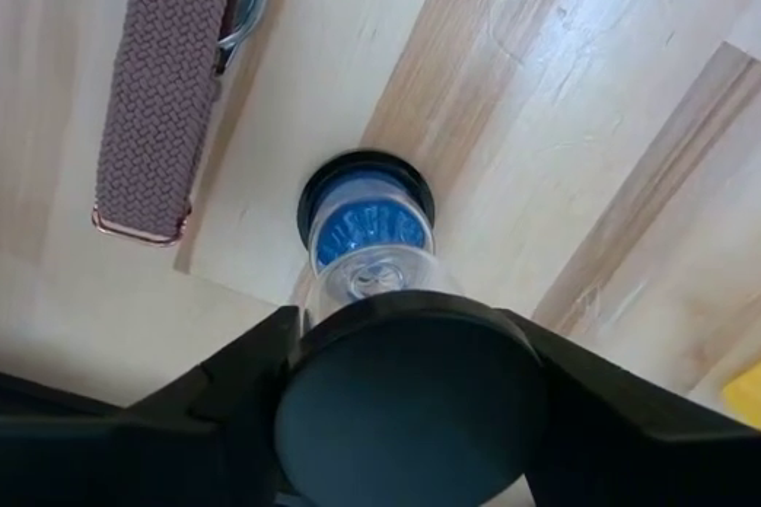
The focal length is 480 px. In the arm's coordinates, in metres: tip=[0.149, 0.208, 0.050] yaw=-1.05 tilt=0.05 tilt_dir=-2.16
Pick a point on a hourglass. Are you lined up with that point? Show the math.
Hourglass: at (372, 260)
Where the gripper would land: (395, 327)
Offset right in the picture ≈ -0.006 m
Offset up in the picture ≈ 0.016 m
Picture right, in the arm's axes = (cos(yaw), sin(yaw)) = (cos(-1.05), sin(-1.05)) = (0.498, -0.867)
Picture up, in the arm's axes = (-sin(yaw), cos(yaw)) = (0.867, 0.498)
Move = offset right * picture right + offset up * picture up = -0.006 * (0.498, -0.867) + 0.016 * (0.867, 0.498) = (0.011, 0.013) m
Target = tip + move = (0.149, 0.208) + (0.011, 0.013) = (0.160, 0.221) m
Distance to move = sqrt(0.011^2 + 0.013^2) = 0.017 m
Lined up (within 0.02 m)? 0.017 < 0.02, so yes
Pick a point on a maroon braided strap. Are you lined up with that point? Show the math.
Maroon braided strap: at (161, 107)
Where the gripper would land: (395, 327)
Offset right in the picture ≈ -0.061 m
Offset up in the picture ≈ 0.045 m
Picture right, in the arm's axes = (cos(yaw), sin(yaw)) = (cos(-1.05), sin(-1.05)) = (0.498, -0.867)
Picture up, in the arm's axes = (-sin(yaw), cos(yaw)) = (0.867, 0.498)
Move = offset right * picture right + offset up * picture up = -0.061 * (0.498, -0.867) + 0.045 * (0.867, 0.498) = (0.009, 0.075) m
Target = tip + move = (0.149, 0.208) + (0.009, 0.075) = (0.158, 0.283) m
Distance to move = sqrt(0.009^2 + 0.075^2) = 0.076 m
Lined up (within 0.02 m)? 0.076 >= 0.02, so no
